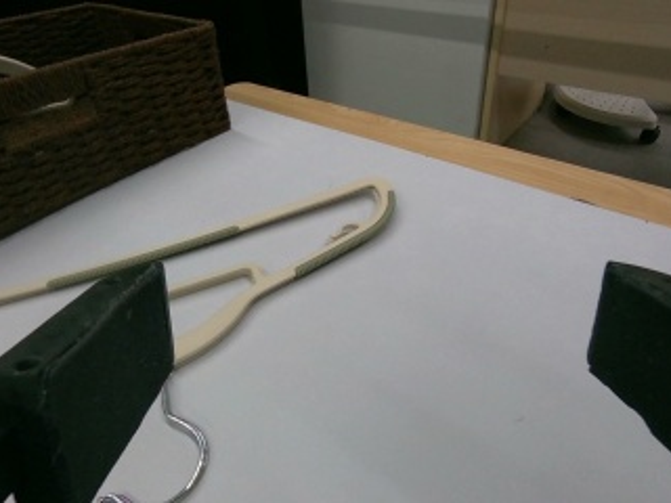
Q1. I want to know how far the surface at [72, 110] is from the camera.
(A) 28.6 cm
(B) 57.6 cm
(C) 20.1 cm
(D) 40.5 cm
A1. (D)

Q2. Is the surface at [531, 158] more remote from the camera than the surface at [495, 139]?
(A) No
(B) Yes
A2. (A)

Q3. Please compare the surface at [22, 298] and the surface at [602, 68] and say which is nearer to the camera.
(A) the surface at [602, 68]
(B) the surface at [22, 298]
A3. (B)

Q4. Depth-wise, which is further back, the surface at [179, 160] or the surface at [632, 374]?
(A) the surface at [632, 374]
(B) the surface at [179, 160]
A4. (B)

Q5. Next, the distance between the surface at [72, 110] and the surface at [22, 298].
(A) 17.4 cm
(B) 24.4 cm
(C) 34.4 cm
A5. (A)

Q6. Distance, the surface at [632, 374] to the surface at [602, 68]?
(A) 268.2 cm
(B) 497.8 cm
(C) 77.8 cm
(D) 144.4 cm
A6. (D)

